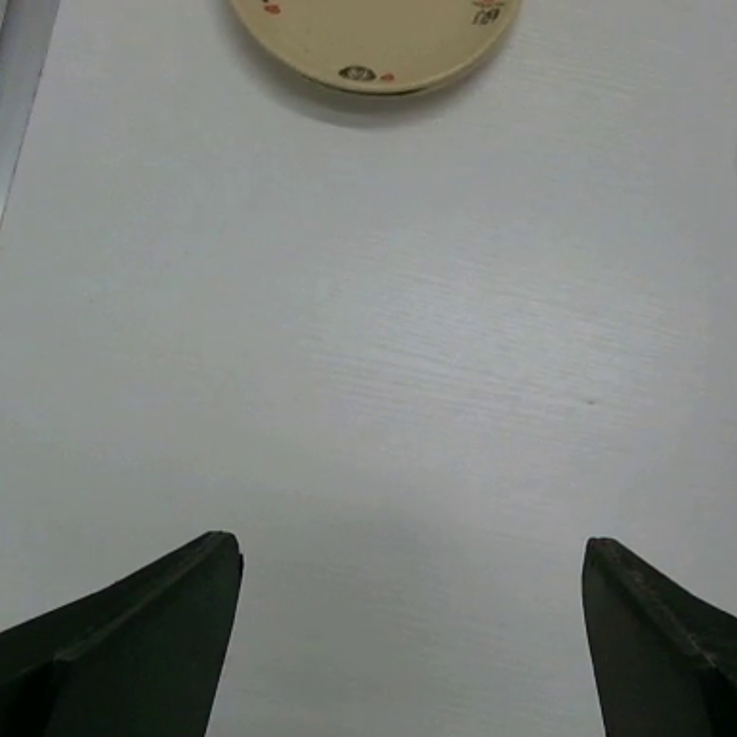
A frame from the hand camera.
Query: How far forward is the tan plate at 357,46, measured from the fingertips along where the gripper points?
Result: roughly 31.4 centimeters
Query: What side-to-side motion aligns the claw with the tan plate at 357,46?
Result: 3.5 centimeters left
